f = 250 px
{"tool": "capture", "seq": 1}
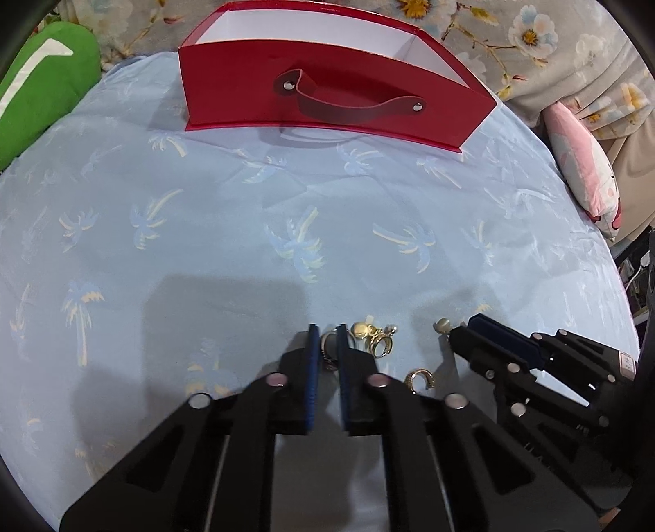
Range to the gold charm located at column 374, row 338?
0.135 m

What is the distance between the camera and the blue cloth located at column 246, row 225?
0.153 m

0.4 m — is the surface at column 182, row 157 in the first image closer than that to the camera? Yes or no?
Yes

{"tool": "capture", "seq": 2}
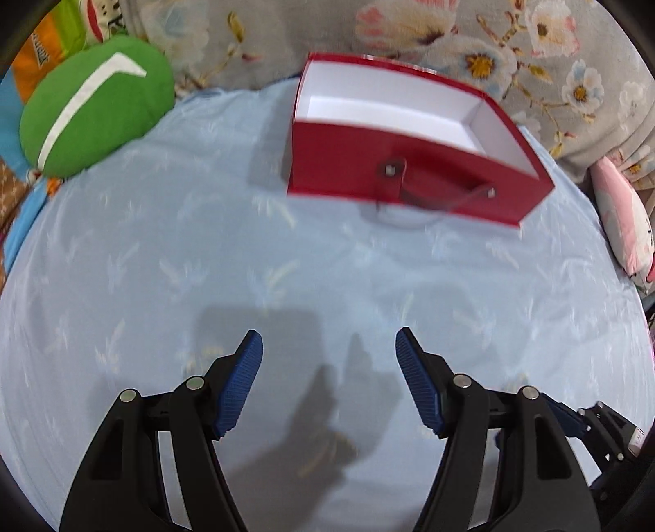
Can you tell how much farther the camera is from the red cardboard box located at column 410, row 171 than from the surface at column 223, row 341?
0.062 m

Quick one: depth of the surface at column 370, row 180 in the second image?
0.244 m

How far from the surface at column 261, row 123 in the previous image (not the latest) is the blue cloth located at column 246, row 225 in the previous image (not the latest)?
0.126 m

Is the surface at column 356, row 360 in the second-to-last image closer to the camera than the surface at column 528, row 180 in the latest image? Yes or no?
Yes

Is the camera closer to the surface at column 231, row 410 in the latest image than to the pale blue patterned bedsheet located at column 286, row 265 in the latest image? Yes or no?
Yes

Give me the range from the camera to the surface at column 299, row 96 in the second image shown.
0.222 m

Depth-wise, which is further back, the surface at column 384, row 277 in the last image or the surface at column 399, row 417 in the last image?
The surface at column 384, row 277 in the last image

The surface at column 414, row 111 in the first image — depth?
0.215 m

